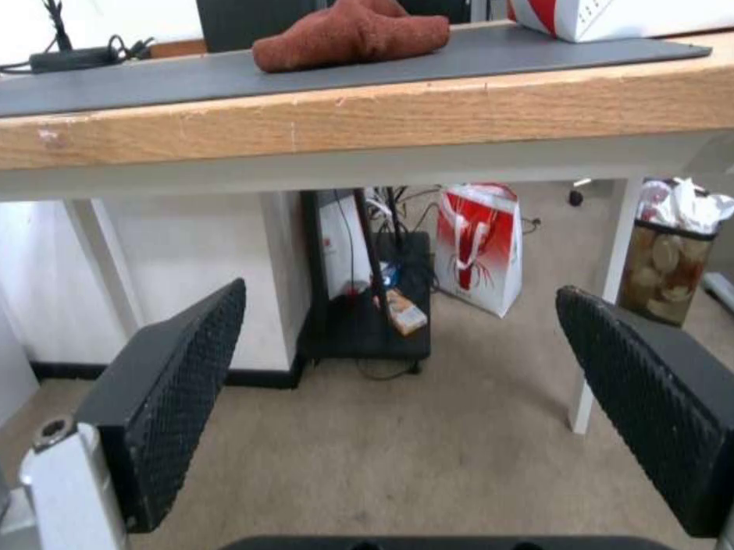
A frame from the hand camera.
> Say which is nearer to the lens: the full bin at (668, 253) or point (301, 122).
Should be point (301, 122).
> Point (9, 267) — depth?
Point (9, 267) sits about 47 inches away.
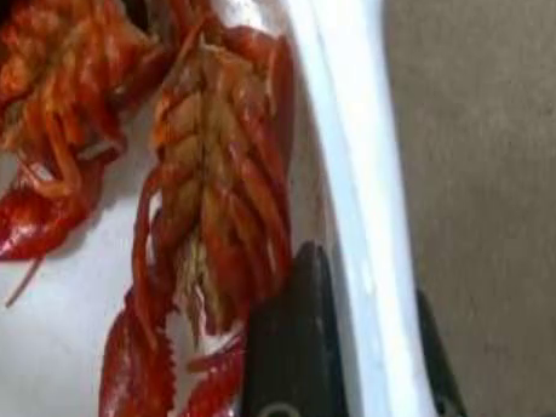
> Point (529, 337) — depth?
Point (529, 337) sits about 28 inches away.
